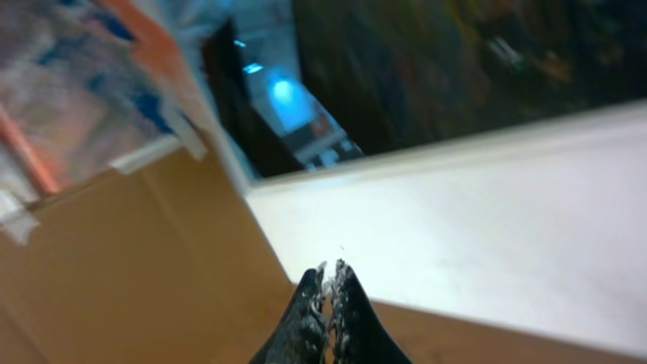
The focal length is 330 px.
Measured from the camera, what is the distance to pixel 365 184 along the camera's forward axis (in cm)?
71.2

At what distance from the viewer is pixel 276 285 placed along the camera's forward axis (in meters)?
1.155

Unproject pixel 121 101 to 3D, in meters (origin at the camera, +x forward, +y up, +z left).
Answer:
(0.905, 0.219, 0.552)

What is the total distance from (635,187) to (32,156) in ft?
3.737

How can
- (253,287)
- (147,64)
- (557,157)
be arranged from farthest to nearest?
1. (253,287)
2. (147,64)
3. (557,157)

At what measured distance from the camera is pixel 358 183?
0.725 metres

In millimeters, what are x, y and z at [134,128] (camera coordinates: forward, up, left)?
(919, 145, 523)

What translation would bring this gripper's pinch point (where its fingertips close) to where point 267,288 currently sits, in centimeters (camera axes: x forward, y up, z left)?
(103.2, -33.7, 18.3)

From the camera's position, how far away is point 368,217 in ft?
2.474

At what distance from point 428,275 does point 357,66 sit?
1.110 metres

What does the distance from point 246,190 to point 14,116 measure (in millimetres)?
612

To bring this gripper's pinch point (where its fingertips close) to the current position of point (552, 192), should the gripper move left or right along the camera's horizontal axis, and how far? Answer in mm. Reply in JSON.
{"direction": "right", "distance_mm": 336}

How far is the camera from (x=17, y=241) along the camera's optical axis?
724 millimetres

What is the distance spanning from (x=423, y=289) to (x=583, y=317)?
292 mm

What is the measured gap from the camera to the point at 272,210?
1.033 m

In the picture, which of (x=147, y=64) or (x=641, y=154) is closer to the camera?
(x=641, y=154)

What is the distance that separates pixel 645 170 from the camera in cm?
39.4

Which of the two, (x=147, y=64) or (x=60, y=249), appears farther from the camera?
(x=147, y=64)

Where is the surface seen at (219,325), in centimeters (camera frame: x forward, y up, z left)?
(99.6, -44.1, 30.7)

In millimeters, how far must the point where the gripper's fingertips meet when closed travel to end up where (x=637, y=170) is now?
494

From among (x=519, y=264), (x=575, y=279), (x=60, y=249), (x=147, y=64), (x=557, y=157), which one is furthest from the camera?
(x=147, y=64)

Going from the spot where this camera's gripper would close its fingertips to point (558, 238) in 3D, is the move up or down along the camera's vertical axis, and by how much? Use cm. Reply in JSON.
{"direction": "down", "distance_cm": 5.3}

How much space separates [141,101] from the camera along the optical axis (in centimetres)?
93.7

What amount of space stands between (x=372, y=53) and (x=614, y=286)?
134.1cm

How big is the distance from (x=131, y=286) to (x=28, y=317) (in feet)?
0.668

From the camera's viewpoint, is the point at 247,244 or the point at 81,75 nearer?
the point at 81,75

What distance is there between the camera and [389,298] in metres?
0.837
